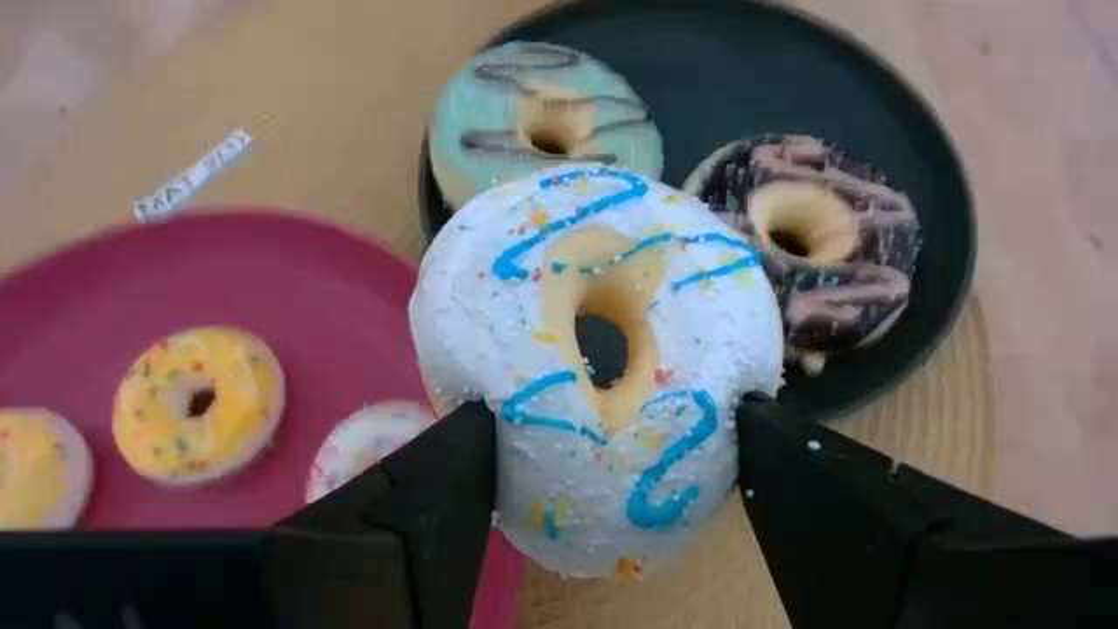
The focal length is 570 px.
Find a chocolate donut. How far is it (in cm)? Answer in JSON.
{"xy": [813, 203], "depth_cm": 18.8}
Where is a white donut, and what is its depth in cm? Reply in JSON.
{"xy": [580, 241], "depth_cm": 10.6}
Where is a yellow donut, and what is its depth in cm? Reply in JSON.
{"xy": [200, 393], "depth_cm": 19.1}
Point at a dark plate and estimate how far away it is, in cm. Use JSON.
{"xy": [739, 70], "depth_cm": 25.9}
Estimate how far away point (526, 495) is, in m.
0.092
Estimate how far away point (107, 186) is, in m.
0.250
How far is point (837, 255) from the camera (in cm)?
18.2
